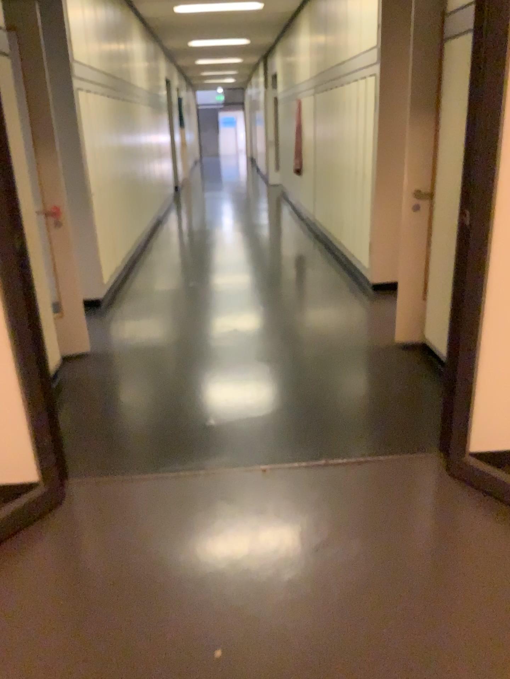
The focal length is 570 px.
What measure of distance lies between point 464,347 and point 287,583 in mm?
1101

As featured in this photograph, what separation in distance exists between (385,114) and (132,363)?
2.84 metres

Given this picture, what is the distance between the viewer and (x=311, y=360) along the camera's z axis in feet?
12.3

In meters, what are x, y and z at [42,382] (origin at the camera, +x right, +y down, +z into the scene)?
(-0.88, 0.21, 2.39)

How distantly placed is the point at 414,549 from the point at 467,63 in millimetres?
2202

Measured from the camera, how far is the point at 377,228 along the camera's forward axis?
4.91 meters

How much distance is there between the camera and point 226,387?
341 cm

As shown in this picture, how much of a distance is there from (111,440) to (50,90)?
2.14m

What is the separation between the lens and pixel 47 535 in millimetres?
2221

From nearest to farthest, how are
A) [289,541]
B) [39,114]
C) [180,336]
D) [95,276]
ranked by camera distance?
1. [289,541]
2. [39,114]
3. [180,336]
4. [95,276]

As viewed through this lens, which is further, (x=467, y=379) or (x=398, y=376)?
(x=398, y=376)

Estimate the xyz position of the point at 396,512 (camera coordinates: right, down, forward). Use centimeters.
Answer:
(56, 71, 227)

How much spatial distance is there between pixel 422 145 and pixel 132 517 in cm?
275

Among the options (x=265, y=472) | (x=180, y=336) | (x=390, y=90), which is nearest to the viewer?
(x=265, y=472)

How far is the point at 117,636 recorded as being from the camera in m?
1.77

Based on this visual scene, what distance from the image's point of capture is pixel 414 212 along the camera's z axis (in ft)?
12.3

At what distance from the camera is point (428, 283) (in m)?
3.62

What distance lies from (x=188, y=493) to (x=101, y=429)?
760mm

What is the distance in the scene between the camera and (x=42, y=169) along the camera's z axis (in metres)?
3.52

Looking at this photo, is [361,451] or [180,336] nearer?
[361,451]

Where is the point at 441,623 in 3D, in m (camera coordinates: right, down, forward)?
(0.58, 0.90, 1.76)

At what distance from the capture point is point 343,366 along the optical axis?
11.9 feet

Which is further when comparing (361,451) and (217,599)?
(361,451)
